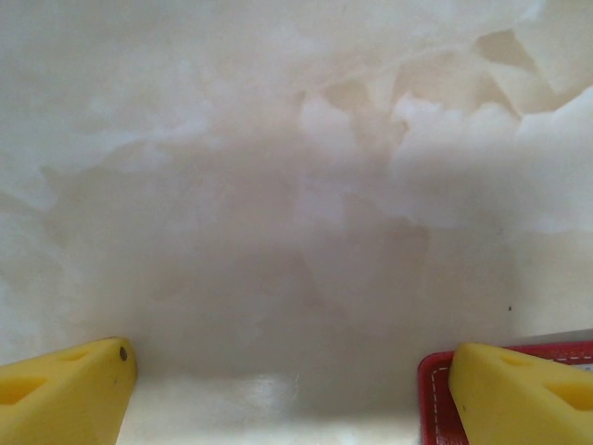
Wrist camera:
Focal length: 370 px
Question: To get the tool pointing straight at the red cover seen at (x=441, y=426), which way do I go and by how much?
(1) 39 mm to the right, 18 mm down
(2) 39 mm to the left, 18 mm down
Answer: (1)

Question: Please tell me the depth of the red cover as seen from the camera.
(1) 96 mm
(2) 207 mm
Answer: (1)

